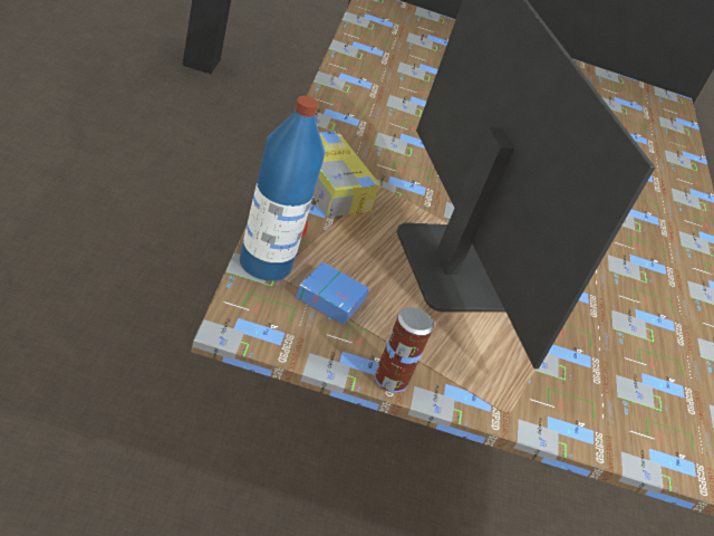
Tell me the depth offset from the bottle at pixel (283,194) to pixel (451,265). ~0.21 metres
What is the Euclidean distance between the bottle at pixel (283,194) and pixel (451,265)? ~0.36 metres
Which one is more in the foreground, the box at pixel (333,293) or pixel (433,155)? the box at pixel (333,293)
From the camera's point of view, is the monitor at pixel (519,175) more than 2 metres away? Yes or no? no
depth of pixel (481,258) ~1.50 metres
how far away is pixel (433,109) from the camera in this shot ~1.68 metres
